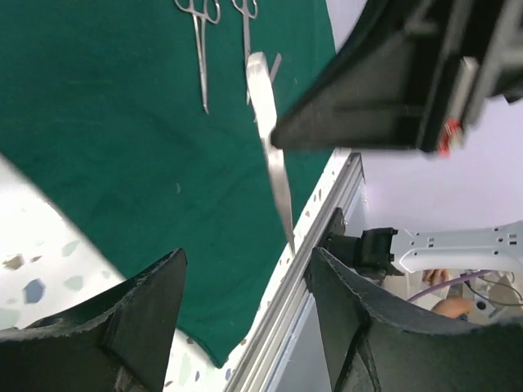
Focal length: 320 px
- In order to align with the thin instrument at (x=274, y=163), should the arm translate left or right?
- Right.
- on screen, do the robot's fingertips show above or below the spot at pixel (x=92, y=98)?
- Below.
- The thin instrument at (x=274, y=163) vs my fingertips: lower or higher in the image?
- Higher.
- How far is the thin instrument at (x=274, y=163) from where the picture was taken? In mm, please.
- 176 mm.
